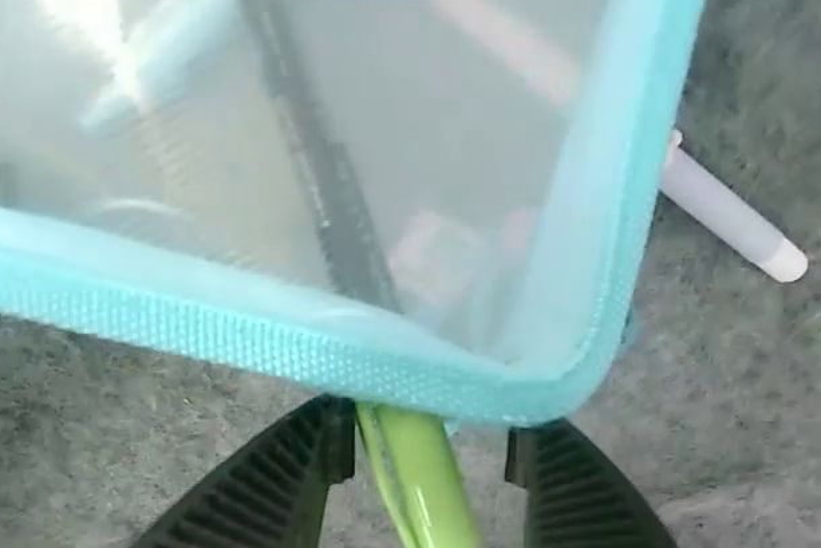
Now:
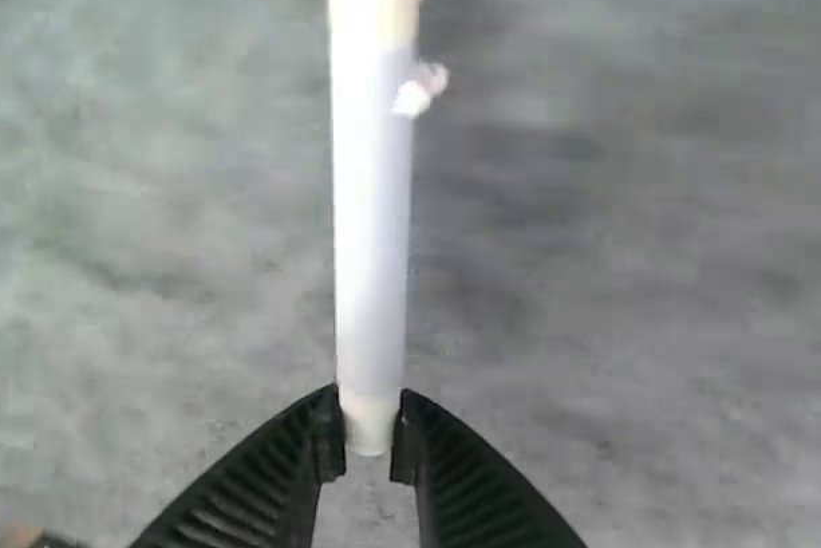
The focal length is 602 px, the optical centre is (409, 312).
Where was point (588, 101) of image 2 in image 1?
out of view
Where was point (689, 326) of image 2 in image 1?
out of view
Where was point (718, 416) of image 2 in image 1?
out of view
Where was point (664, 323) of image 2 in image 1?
out of view
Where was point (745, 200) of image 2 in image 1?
out of view
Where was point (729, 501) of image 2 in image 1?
out of view
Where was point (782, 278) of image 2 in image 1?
out of view
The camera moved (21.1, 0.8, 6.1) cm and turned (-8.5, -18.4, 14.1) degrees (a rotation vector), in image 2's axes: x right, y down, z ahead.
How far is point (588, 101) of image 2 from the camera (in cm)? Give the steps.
Match in image 1: out of view, so can't triangulate
Estimated depth: about 10.4 cm
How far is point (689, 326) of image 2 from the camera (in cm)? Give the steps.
Match in image 1: out of view, so can't triangulate
Estimated depth: about 12.7 cm
